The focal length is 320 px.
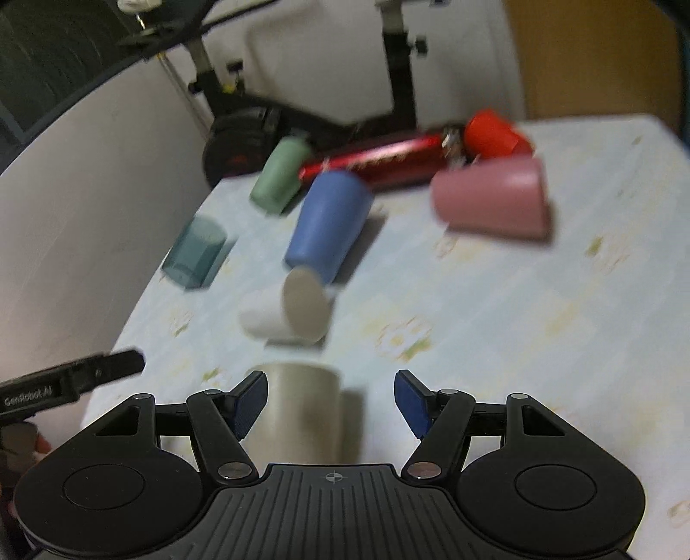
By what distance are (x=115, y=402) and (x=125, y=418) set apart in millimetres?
415

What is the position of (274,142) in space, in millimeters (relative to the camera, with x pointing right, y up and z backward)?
(-175, 486, -896)

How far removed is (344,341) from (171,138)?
1.22 meters

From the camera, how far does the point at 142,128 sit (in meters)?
0.94

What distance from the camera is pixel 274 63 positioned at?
36.54 inches

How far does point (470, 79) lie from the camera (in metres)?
0.80

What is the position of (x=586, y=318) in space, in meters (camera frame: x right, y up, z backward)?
(0.194, -0.014, -0.188)

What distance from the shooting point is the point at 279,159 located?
0.43 m

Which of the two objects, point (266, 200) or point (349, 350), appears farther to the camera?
point (266, 200)

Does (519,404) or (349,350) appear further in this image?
(349,350)

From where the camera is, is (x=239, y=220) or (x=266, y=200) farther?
(x=239, y=220)

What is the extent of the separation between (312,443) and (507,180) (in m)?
0.25

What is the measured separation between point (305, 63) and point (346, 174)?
3.041 ft

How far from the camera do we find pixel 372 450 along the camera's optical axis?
212 mm

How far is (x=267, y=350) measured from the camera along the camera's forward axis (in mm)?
312

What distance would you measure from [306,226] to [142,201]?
0.99m

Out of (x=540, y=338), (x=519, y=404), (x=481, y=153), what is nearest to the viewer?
(x=519, y=404)

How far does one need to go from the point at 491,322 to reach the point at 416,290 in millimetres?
75

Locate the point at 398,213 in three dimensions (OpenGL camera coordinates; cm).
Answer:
(7.6, 9.8, -35.0)

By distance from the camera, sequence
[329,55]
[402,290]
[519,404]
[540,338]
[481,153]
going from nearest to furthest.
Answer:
1. [519,404]
2. [540,338]
3. [402,290]
4. [481,153]
5. [329,55]

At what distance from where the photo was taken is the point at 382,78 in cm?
89.0

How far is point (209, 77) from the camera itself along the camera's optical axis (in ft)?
2.48

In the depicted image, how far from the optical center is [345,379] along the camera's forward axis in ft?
0.84
